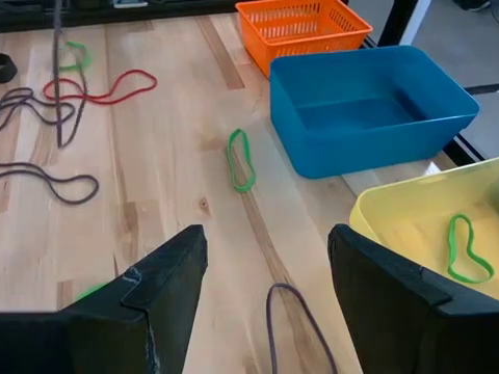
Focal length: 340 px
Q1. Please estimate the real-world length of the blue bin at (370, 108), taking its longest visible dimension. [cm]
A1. 19.8 cm

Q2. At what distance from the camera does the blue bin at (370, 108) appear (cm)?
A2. 41.5 cm

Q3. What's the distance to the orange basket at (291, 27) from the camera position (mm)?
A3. 501 mm

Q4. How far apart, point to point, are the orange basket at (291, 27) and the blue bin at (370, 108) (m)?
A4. 0.184 m

